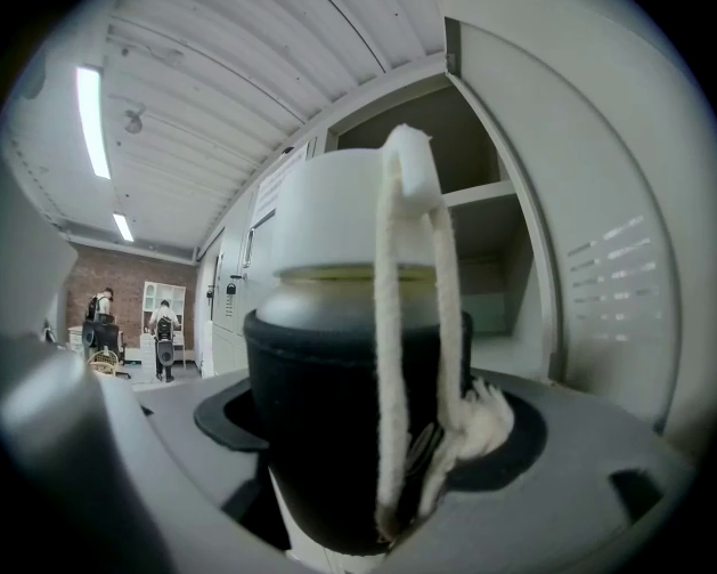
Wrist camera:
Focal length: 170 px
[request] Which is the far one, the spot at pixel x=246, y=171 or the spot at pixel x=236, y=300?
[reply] spot at pixel x=246, y=171
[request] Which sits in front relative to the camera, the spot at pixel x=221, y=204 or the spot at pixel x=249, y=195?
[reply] spot at pixel x=249, y=195
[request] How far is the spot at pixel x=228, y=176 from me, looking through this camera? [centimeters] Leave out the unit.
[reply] 145.5
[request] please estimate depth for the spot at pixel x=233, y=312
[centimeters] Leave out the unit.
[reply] 40.3
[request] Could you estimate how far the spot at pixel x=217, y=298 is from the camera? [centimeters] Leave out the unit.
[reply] 52.7
